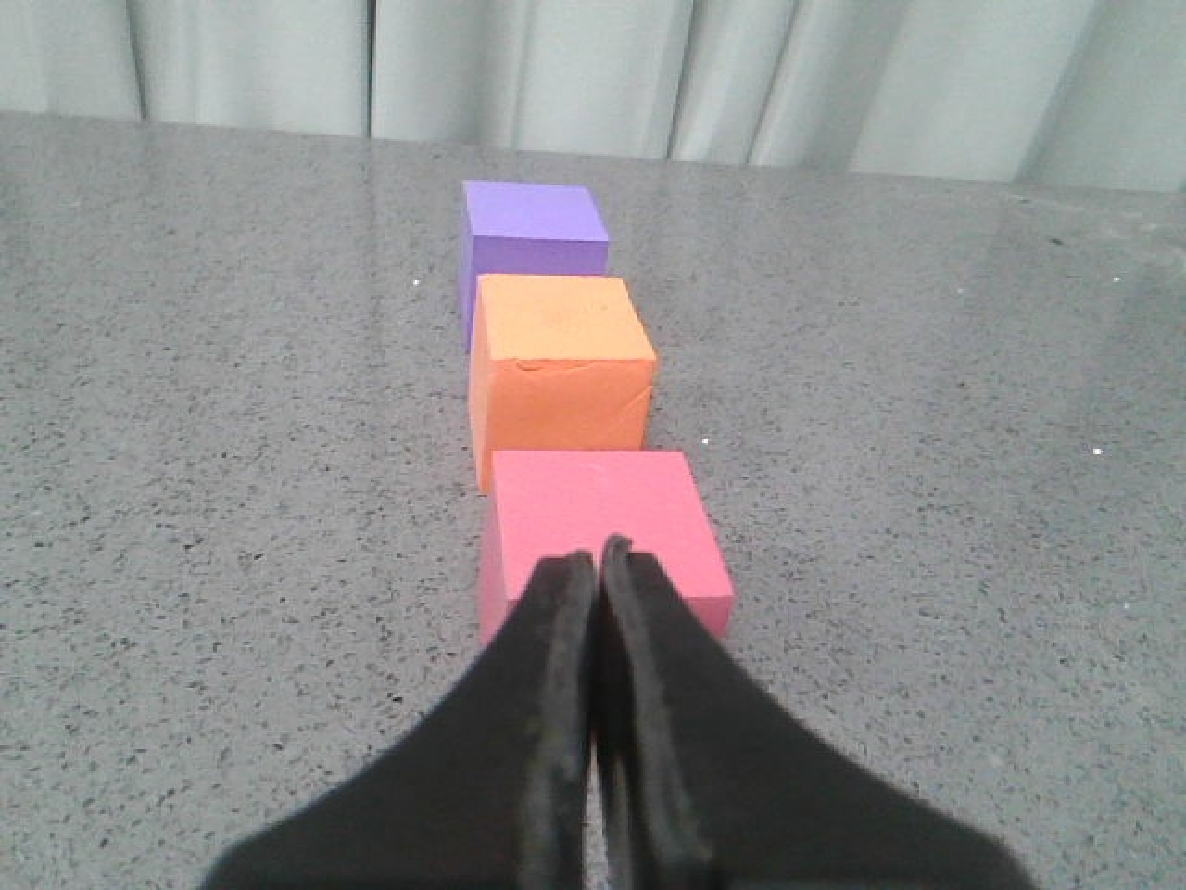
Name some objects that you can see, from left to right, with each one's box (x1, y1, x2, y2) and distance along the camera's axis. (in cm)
purple block: [460, 180, 610, 350]; 39.4 cm
orange block: [469, 274, 658, 491]; 30.9 cm
pink block: [478, 451, 734, 642]; 25.1 cm

